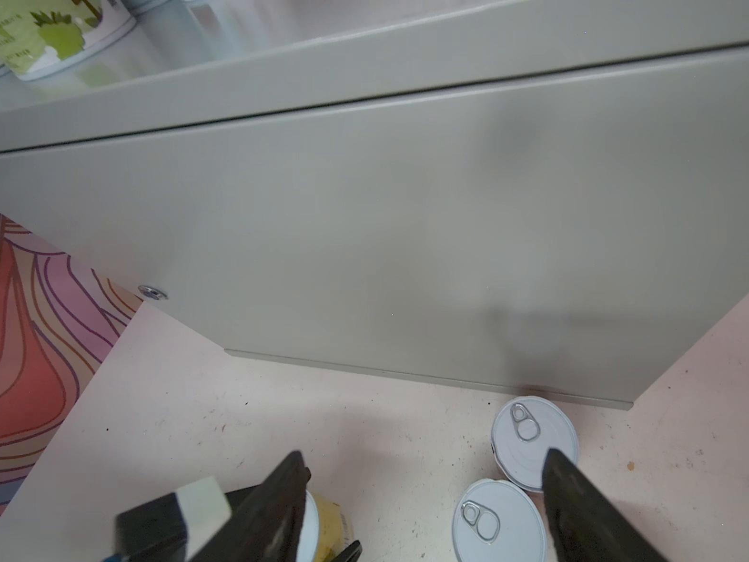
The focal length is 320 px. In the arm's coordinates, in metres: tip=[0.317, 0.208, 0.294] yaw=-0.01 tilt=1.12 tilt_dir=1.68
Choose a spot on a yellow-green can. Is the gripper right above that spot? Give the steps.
Yellow-green can: at (53, 34)
Going straight down, the gripper lands at: (478, 513)
Gap right in the picture ≈ -0.179 m
Gap up in the picture ≈ 0.194 m
Picture right, in the arm's axes = (cos(yaw), sin(yaw)) = (cos(-0.01), sin(-0.01)) = (1.000, -0.010)
Picture up, in the arm's axes = (-sin(yaw), cos(yaw)) = (0.010, 1.000)
Move = gap right × picture right + gap up × picture up = -0.179 × (1.000, -0.010) + 0.194 × (0.010, 1.000) = (-0.177, 0.196) m
Goal = tip + move = (0.317, 0.208) + (-0.177, 0.196) = (0.140, 0.404) m
Length of the move = √((-0.177)² + 0.196²) = 0.264 m
Lined up (within 0.02 m)? 0.264 ≥ 0.02, so no
